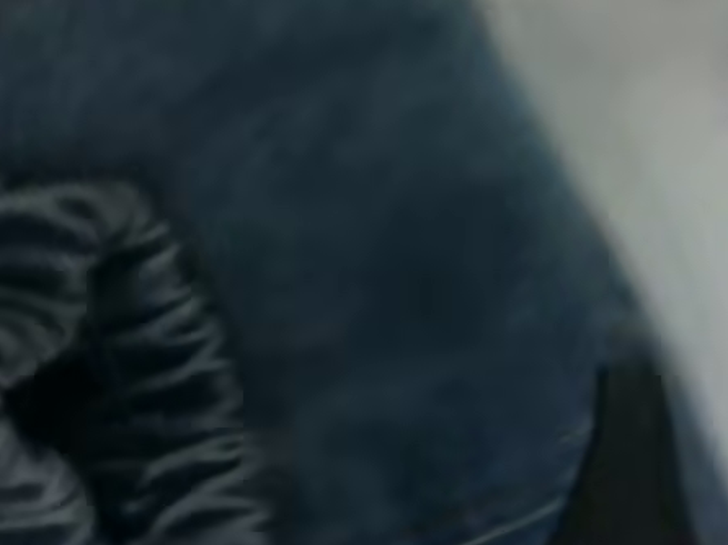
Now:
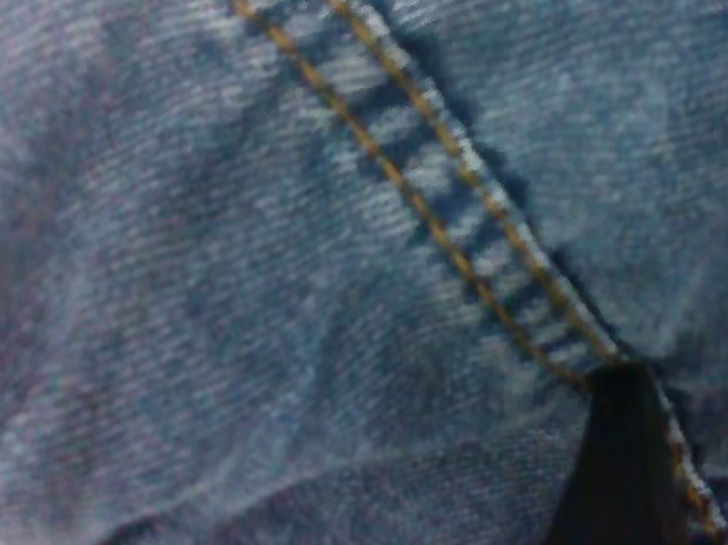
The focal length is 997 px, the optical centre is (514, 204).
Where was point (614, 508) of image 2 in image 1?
on the gripper
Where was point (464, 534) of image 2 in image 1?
out of view
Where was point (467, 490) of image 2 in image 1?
out of view
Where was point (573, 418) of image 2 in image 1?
out of view
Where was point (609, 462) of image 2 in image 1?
on the gripper
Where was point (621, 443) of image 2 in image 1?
on the gripper
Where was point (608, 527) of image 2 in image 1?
on the gripper
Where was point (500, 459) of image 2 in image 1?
out of view
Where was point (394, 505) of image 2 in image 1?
out of view
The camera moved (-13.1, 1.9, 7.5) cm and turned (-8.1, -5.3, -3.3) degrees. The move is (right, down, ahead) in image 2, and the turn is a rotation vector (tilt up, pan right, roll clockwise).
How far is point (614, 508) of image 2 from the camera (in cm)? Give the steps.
Same point in image 1: it moves with the camera, so can't triangulate
Depth: about 9.2 cm
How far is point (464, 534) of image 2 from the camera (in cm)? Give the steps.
Same point in image 1: out of view, so can't triangulate
Depth: about 12.0 cm
